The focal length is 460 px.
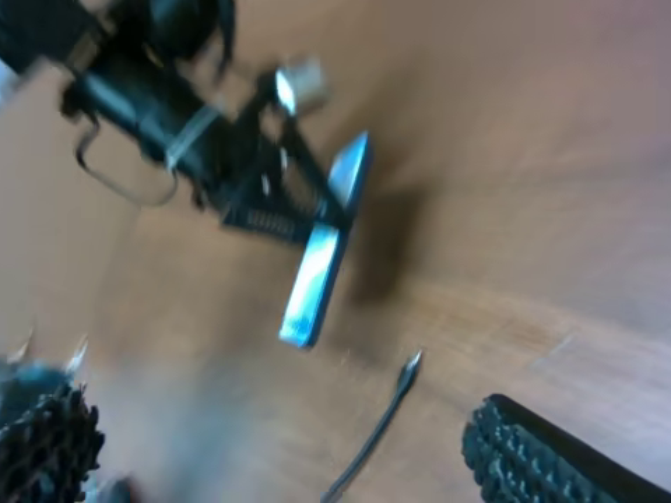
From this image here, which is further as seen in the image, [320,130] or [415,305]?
[320,130]

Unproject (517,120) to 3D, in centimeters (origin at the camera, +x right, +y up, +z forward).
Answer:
(13.0, 9.4, 33.7)

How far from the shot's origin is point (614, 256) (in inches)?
10.42

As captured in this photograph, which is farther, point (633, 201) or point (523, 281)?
point (523, 281)

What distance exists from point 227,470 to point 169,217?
1.583ft

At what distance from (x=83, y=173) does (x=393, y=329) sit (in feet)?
2.524

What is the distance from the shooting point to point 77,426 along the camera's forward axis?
84 mm

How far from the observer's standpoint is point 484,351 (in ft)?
0.986

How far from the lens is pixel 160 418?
0.586 m

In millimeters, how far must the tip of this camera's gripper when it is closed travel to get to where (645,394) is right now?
217

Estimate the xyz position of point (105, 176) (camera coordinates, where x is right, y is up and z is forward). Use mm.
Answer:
(-469, 153, 882)

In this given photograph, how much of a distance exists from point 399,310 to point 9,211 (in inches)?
31.12

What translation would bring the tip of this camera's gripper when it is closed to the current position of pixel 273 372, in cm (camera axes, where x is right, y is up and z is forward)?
(-5.3, -8.5, 35.1)

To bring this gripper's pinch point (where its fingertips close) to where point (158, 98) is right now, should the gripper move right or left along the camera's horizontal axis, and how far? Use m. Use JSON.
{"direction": "left", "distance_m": 0.105}

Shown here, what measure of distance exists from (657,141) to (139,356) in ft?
2.288

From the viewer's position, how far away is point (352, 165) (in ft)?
1.081

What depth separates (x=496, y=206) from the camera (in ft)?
1.073

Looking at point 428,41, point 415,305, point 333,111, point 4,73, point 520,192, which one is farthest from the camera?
point 333,111

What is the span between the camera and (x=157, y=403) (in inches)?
23.86

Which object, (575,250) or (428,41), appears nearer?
(575,250)

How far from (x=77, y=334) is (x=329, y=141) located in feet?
2.341

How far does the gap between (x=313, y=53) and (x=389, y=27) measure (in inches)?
5.36

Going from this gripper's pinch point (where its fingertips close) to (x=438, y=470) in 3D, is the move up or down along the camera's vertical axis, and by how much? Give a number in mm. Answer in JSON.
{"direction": "down", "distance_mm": 106}

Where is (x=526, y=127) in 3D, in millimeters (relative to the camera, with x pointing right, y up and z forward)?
(133, 87, 330)

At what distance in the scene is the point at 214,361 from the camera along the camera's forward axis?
1.738 feet

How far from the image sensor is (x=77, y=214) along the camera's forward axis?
859 mm

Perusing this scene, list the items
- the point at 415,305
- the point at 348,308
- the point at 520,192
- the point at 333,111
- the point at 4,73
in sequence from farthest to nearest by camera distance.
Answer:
the point at 333,111 > the point at 348,308 > the point at 415,305 > the point at 520,192 > the point at 4,73
